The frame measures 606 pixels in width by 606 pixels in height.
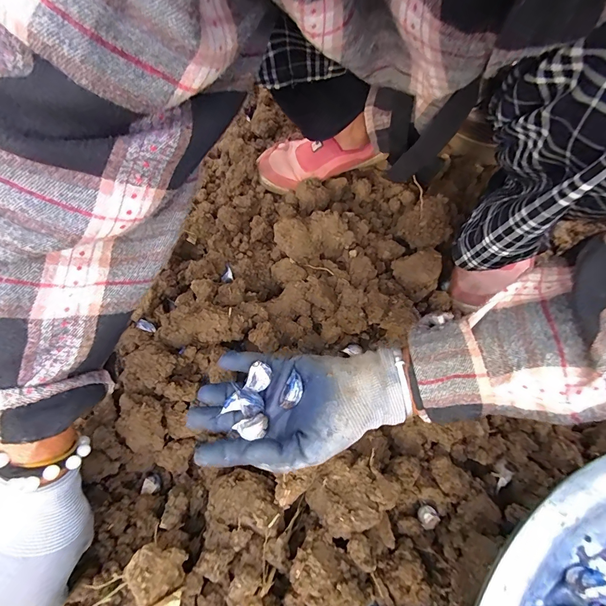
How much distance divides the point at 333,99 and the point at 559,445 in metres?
0.471

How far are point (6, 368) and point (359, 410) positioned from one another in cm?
23.2

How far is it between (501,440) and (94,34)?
1.528 ft

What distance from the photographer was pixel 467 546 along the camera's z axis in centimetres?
31.4

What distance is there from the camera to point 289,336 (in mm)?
427

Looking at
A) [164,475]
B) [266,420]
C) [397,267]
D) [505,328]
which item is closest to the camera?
[505,328]

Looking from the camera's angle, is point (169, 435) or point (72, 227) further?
point (169, 435)

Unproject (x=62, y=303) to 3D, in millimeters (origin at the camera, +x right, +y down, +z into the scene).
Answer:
(-146, 0, 212)

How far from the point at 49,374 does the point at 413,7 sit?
11.42 inches

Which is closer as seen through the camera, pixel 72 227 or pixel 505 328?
pixel 72 227

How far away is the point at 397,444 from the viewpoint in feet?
1.251

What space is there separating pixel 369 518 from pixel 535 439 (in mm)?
215

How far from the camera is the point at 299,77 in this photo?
1.293ft

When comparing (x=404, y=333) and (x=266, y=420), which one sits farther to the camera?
(x=404, y=333)

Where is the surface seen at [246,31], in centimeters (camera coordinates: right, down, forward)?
(-3.2, -15.2, 19.6)

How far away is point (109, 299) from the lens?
0.735ft

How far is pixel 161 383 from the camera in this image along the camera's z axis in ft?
1.172

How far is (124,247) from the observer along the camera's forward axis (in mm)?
236

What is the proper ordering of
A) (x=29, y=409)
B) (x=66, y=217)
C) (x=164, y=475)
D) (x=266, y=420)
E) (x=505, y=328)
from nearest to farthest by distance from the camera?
(x=66, y=217)
(x=29, y=409)
(x=505, y=328)
(x=266, y=420)
(x=164, y=475)

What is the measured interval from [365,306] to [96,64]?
1.099 feet

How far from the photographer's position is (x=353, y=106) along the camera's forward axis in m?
0.461

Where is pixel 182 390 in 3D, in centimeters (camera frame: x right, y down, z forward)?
(-12.3, 9.0, 36.0)

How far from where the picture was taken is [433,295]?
47.7cm
